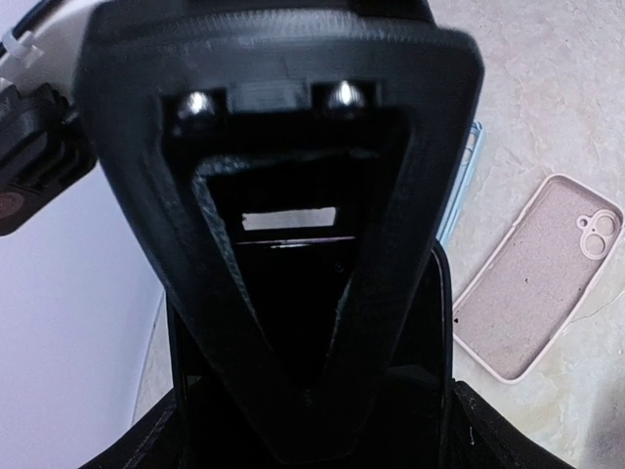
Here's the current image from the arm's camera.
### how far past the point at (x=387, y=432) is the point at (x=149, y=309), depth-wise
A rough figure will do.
About 44 cm.

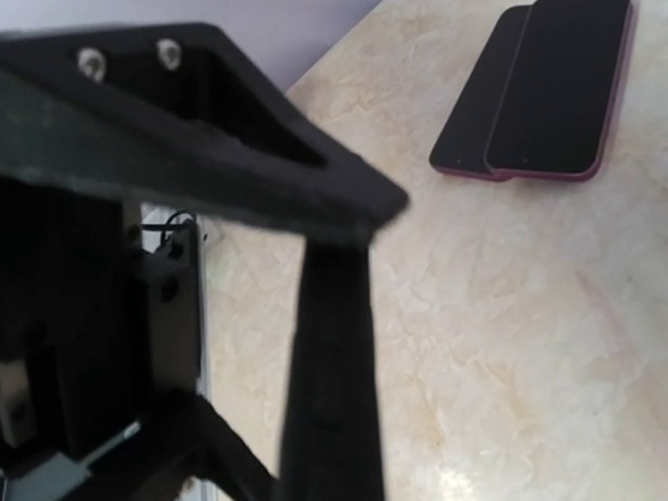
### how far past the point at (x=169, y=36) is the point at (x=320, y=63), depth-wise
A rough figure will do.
About 52 cm.

